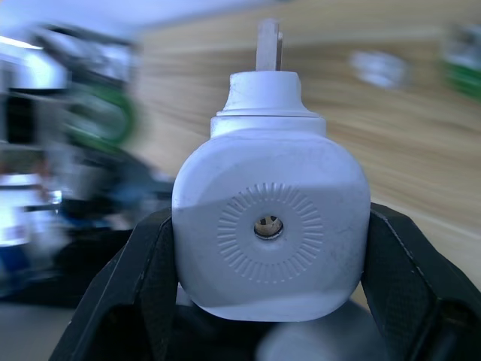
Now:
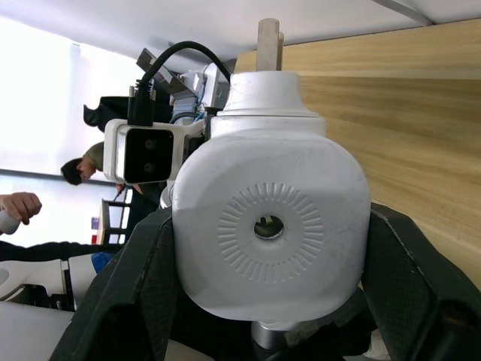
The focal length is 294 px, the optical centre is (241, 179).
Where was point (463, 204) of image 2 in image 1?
hidden
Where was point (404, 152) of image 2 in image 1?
hidden
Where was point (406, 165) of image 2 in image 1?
hidden
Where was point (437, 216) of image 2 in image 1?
hidden
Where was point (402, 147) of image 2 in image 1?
hidden
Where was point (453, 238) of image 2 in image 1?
hidden
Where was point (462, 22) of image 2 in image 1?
out of view
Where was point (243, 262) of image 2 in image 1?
moved
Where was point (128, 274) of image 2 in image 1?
on the gripper
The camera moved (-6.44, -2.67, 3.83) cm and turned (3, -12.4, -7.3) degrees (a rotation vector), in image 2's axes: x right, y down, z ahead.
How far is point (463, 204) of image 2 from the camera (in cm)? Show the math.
In image 1: hidden, so can't triangulate
Depth ≈ 30.8 cm
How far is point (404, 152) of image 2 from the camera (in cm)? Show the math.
In image 1: hidden, so can't triangulate
Depth ≈ 37.0 cm
